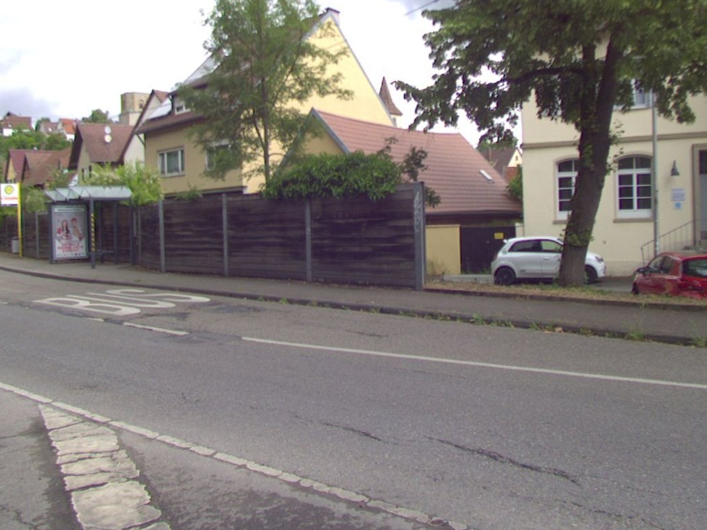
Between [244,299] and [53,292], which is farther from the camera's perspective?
[53,292]

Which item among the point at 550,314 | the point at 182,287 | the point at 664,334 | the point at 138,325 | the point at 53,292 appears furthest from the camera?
the point at 53,292

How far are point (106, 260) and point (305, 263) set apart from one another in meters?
13.1

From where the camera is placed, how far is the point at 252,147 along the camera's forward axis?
59.2 feet

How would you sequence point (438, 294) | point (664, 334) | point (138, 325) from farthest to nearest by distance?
point (438, 294)
point (138, 325)
point (664, 334)

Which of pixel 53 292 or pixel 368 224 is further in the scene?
pixel 53 292

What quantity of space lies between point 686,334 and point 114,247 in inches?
823

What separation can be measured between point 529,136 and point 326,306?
1550 centimetres

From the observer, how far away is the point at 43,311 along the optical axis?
13305mm

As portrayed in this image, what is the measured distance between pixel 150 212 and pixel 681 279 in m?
14.3

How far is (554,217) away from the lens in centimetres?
2509

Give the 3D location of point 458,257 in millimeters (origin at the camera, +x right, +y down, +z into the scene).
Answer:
(3925, -306, 26370)

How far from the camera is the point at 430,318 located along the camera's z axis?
10.7 meters

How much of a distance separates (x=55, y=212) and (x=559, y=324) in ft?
69.8

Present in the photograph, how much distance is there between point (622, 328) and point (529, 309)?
6.29 ft

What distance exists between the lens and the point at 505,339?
905 cm

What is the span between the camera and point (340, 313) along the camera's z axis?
1163 cm

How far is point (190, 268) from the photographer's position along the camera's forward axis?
60.3 ft

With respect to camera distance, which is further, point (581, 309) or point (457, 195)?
point (457, 195)

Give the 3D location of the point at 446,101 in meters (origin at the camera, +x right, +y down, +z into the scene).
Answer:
(2.00, -3.45, 14.87)

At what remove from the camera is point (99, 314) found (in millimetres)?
12532

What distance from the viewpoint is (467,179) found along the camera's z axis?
115 feet

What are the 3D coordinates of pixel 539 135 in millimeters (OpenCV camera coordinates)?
(6649, -4546, 25010)
